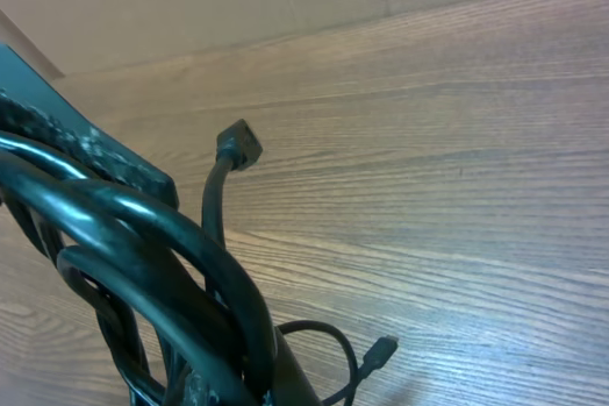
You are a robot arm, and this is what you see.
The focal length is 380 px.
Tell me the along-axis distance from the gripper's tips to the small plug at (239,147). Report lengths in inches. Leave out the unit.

2.7

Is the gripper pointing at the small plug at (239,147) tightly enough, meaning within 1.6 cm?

no

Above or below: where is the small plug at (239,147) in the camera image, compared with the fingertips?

above

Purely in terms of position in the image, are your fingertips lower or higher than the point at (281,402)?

higher

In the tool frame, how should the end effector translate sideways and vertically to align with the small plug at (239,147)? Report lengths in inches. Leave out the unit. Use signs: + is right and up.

[-0.3, 1.2]

